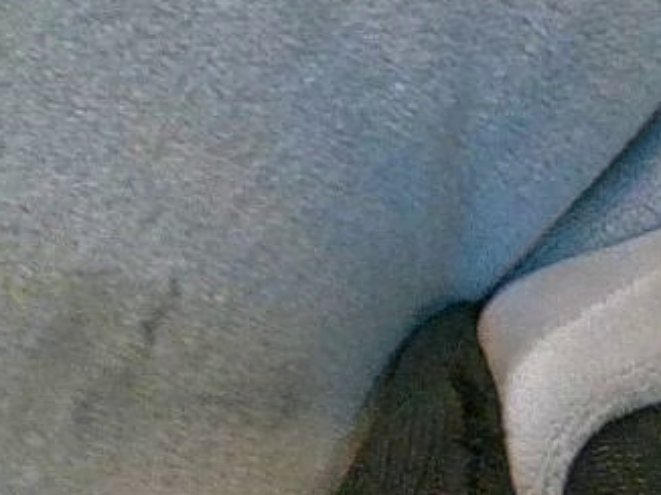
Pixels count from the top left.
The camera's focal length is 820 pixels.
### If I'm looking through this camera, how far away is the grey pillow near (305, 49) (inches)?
2.8 in

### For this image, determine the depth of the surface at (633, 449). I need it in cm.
6.7 cm

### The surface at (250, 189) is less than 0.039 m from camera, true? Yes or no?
no

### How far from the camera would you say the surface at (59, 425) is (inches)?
3.0 in

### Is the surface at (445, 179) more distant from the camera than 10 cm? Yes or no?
no

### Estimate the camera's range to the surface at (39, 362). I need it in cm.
7.2 cm

